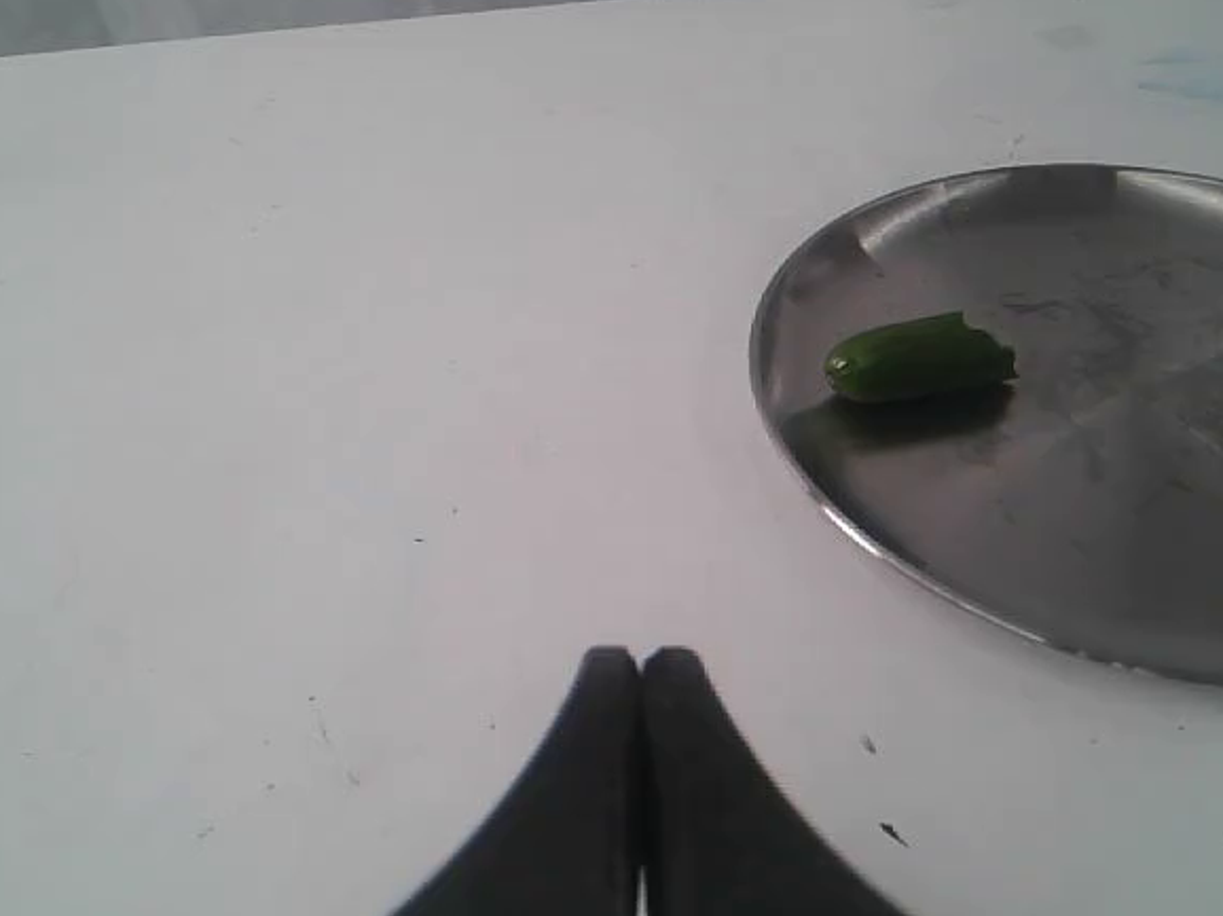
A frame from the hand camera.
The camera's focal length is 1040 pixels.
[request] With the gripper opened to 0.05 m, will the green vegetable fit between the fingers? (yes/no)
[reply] yes
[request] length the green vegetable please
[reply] about 0.059 m
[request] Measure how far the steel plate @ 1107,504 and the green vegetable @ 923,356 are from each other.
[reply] about 0.072 m
